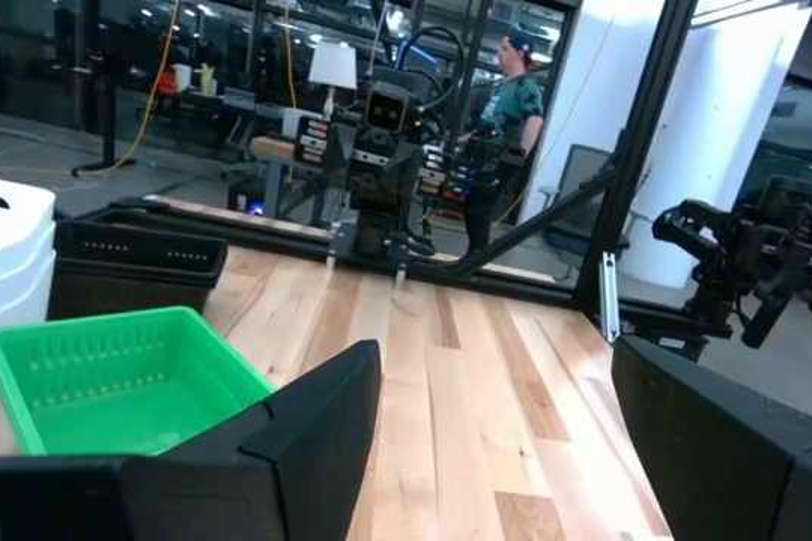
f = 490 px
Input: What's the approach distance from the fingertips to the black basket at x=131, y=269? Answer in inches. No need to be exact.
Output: 12 inches.
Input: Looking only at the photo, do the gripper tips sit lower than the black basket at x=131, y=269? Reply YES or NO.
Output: YES.
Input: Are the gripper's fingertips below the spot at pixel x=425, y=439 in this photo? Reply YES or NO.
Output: NO.
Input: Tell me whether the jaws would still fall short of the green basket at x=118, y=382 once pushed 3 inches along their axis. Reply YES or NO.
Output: YES.
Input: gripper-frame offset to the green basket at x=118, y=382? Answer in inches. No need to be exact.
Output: Left 10 inches, down 5 inches and forward 8 inches.
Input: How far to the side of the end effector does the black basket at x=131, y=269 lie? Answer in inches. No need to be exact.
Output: Left 12 inches.
